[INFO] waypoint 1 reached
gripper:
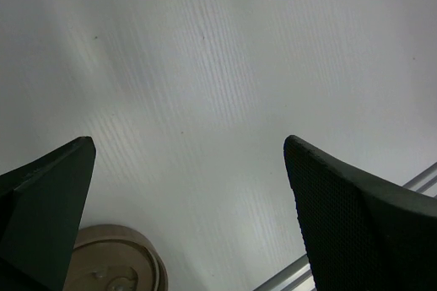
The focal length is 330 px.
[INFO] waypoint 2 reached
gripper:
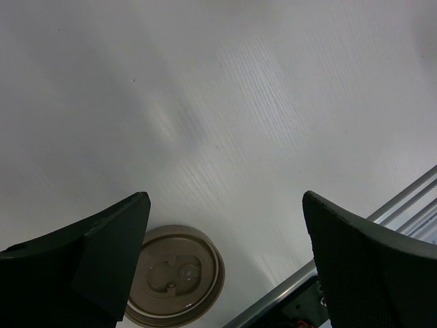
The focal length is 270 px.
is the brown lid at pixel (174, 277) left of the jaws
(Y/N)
Y

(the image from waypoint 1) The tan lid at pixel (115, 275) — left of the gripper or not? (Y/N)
Y

